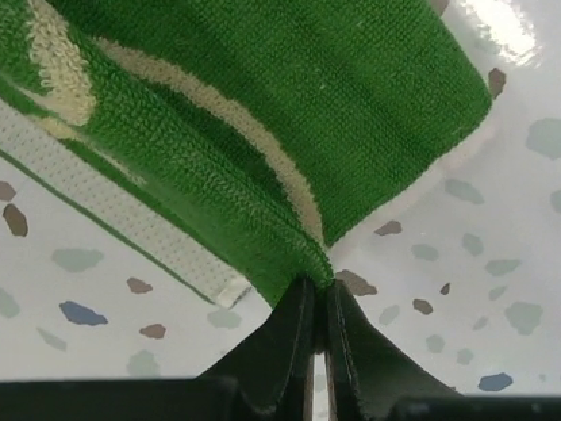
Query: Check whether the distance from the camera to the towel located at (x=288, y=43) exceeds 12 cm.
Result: Yes
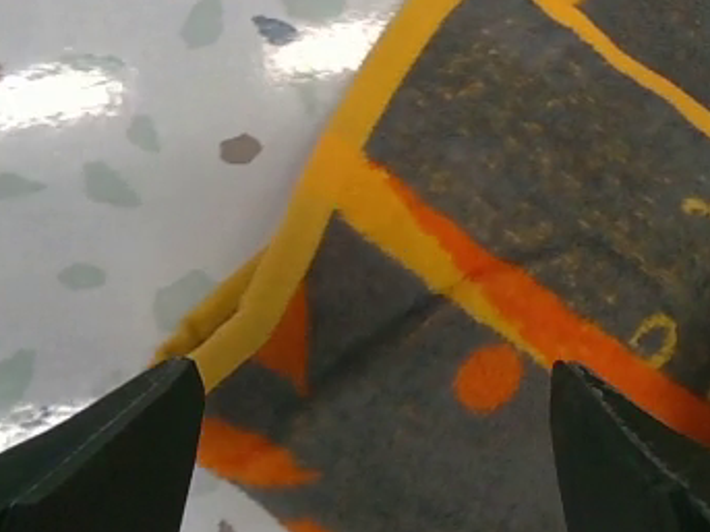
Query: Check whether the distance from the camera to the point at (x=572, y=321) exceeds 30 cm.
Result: No
